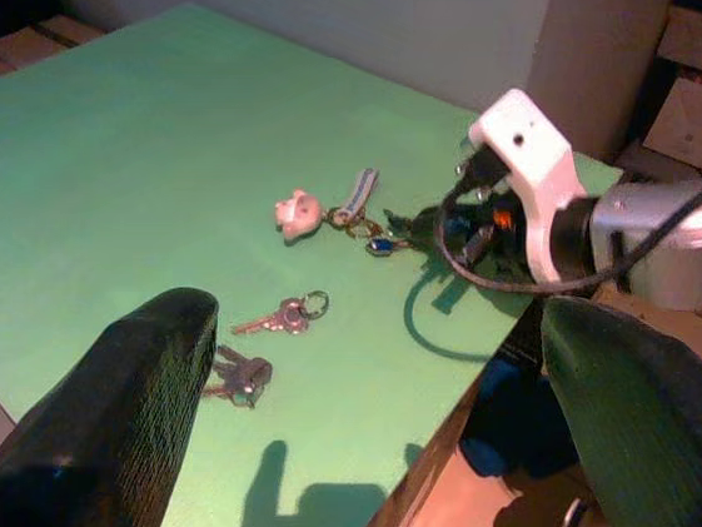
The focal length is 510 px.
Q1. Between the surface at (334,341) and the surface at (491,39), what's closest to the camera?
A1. the surface at (334,341)

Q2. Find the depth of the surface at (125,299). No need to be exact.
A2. 36 cm

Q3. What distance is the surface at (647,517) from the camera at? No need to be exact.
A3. 7 cm

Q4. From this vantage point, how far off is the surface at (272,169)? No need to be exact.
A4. 45 cm

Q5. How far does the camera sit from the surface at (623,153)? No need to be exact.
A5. 93 cm

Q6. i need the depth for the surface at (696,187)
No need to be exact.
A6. 26 cm

